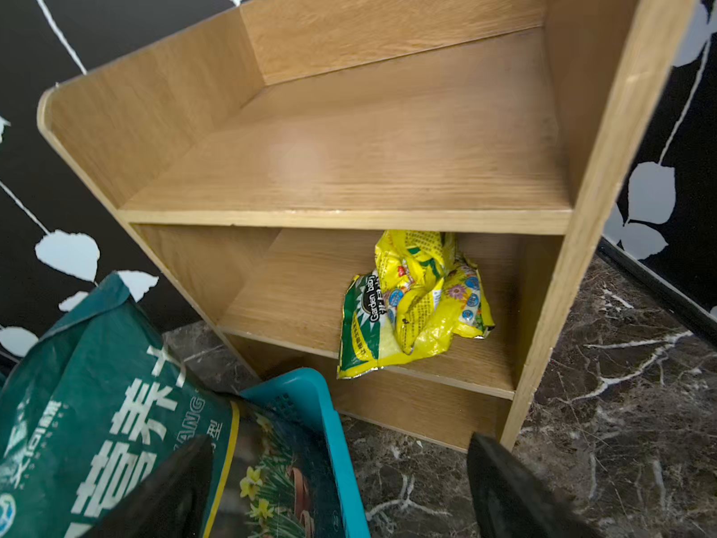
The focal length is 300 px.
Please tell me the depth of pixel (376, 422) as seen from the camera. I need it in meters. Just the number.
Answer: 0.385
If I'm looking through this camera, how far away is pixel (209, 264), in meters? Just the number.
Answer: 0.319
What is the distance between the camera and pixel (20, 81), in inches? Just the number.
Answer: 13.5
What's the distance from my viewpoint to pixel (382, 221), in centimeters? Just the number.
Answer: 15.6
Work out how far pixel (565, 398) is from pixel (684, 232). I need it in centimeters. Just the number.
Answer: 30.0
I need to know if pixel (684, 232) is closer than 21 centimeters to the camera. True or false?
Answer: false
